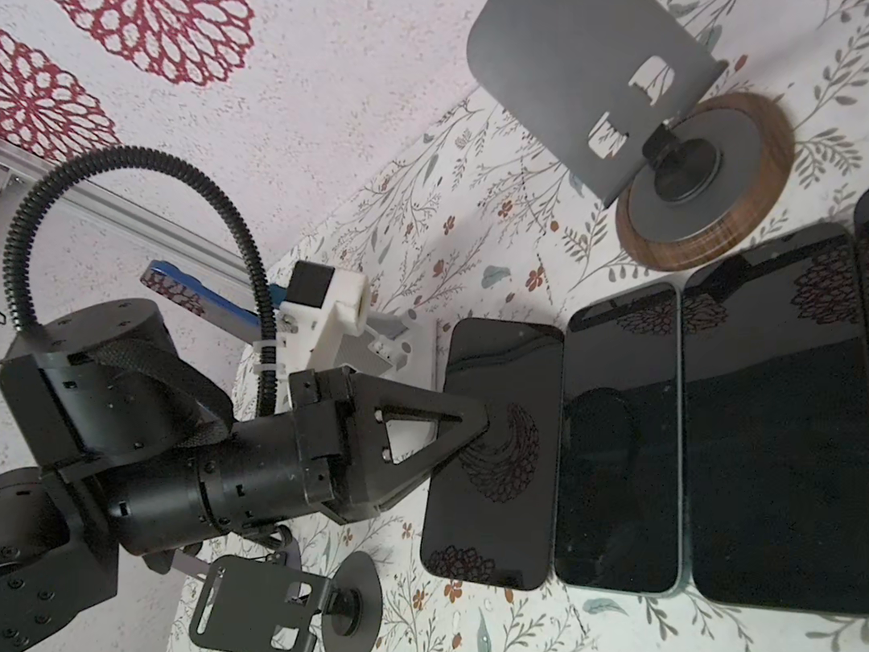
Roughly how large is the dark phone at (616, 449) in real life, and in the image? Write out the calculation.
Real span ≈ 14.5 cm
Opposite edges: (616, 297), (616, 589)
Span in the image = 589 − 297 = 292 px
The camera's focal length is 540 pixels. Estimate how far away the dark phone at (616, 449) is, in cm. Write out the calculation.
Depth = focal length × real span ÷ span in the image = 540 × 14.5 ÷ 292 = 26.8 cm
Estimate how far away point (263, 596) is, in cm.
36.7
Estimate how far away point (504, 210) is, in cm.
42.5
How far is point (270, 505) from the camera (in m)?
0.281
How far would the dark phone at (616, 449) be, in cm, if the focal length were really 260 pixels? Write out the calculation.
Depth = focal length × real span ÷ span in the image = 260 × 14.5 ÷ 292 = 12.9 cm
